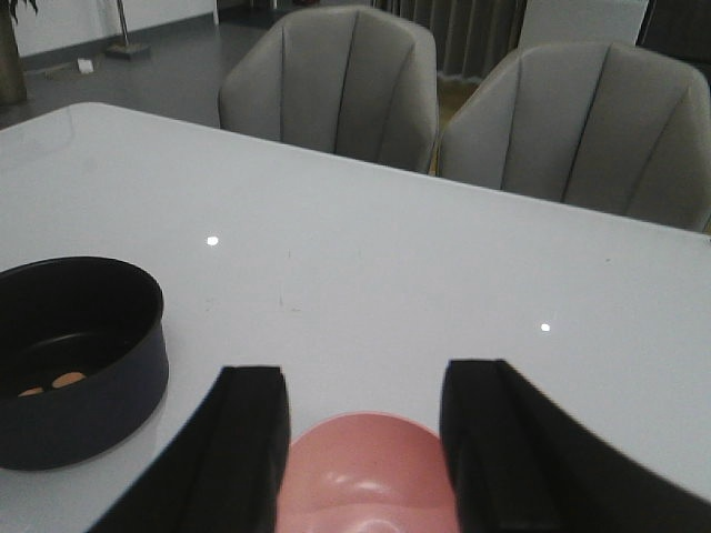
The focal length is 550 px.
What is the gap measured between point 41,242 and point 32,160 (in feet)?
0.840

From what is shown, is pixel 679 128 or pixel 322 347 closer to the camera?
pixel 322 347

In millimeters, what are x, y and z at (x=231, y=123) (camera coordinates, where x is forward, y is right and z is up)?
(1178, -260, 279)

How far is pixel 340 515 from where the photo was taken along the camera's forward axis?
1.249 ft

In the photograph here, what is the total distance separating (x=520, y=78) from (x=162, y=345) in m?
0.849

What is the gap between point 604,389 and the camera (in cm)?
50.9

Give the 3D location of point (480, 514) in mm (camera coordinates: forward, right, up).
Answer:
(76, 18, -36)

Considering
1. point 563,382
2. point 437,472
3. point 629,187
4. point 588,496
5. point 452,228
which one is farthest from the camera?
point 629,187

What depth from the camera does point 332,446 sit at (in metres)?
0.388

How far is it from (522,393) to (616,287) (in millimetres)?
621

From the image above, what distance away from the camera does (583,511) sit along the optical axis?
67mm

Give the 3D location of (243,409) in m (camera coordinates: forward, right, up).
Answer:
(0.093, -0.018, -0.026)

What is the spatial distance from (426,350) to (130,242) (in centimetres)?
39.2

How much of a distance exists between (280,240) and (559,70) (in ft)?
2.161

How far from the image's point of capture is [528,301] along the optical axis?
0.615m

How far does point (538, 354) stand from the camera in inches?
21.37

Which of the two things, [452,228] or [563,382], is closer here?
[563,382]

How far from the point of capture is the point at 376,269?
655mm

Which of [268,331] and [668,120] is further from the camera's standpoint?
[668,120]

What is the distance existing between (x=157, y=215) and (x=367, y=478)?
48.6cm

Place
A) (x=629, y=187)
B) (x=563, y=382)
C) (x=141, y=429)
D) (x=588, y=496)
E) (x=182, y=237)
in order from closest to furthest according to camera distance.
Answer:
1. (x=588, y=496)
2. (x=141, y=429)
3. (x=563, y=382)
4. (x=182, y=237)
5. (x=629, y=187)

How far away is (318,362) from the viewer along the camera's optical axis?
52.0cm

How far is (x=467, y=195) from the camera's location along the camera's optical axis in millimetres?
826
